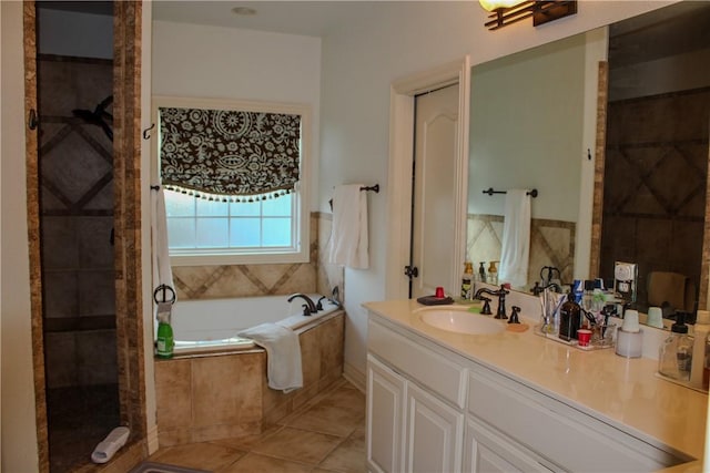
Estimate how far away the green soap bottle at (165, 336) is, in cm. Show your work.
Opposite edges: (165, 321), (165, 358)
Physical size across the line of sight ≈ 19.5 cm
Apparent size = 358 - 321 = 37 px
Focal length ≈ 570 px
Depth = focal length * physical size / apparent size = 570 * 19.5 / 37 = 300.4 cm
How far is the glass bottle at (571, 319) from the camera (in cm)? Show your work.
Opposite edges: (571, 292), (568, 341)
Physical size across the line of sight ≈ 16.5 cm
Apparent size = sqrt((571 - 568)^2 + (341 - 292)^2) = 49 px
Depth = focal length * physical size / apparent size = 570 * 16.5 / 49 = 191.9 cm
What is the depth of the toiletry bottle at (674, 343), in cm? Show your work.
Opposite edges: (680, 312), (673, 380)
Physical size across the line of sight ≈ 19.6 cm
Apparent size = sqrt((680 - 673)^2 + (380 - 312)^2) = 68 px
Depth = focal length * physical size / apparent size = 570 * 19.6 / 68 = 164.3 cm
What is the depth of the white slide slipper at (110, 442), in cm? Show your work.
Opposite edges: (128, 427), (93, 462)
Physical size across the line of sight ≈ 23.3 cm
Apparent size = sqrt((128 - 93)^2 + (462 - 427)^2) = 49 px
Depth = focal length * physical size / apparent size = 570 * 23.3 / 49 = 271.0 cm
